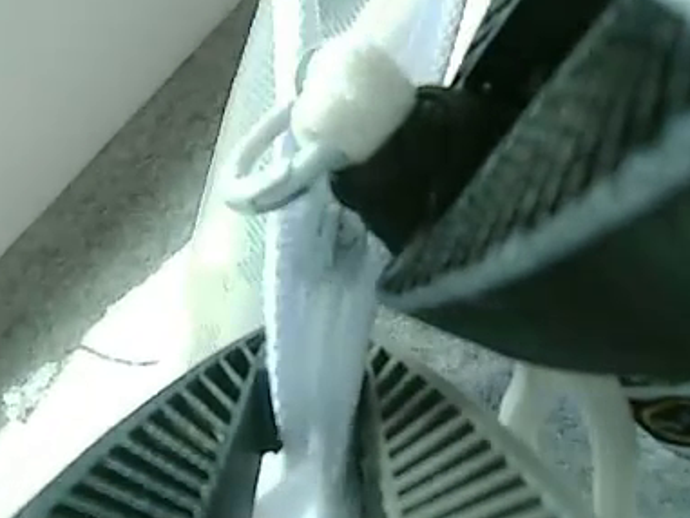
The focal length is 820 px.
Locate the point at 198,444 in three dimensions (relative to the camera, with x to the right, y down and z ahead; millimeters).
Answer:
(-17, 22, 98)

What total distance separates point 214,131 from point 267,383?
13.46 inches

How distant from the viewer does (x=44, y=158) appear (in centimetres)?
46.9

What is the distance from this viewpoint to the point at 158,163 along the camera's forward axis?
0.448 m

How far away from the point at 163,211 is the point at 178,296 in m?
0.070

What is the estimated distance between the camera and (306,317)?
114 millimetres

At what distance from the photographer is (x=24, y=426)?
13.87 inches

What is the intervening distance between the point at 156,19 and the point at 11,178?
0.429ft

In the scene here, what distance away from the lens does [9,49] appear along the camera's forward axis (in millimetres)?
440

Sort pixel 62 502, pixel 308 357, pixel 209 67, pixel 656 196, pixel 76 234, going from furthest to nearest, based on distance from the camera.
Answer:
pixel 209 67
pixel 76 234
pixel 308 357
pixel 62 502
pixel 656 196

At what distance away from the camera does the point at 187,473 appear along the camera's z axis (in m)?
0.093

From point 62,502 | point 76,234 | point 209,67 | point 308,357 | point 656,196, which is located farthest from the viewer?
point 209,67

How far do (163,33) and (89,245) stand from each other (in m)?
0.153

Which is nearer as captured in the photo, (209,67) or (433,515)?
(433,515)

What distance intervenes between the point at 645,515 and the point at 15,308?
32.7 cm

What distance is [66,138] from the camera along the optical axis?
0.474 m

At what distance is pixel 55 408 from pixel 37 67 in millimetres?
206

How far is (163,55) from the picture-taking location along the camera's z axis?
503 mm

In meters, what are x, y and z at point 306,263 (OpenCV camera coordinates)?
(-0.005, 0.001, 0.112)

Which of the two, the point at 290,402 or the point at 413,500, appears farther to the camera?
the point at 290,402

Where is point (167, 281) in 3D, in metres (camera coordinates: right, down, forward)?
(-0.081, 0.010, 0.372)

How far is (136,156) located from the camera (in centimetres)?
46.6

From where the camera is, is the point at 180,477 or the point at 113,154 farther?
the point at 113,154
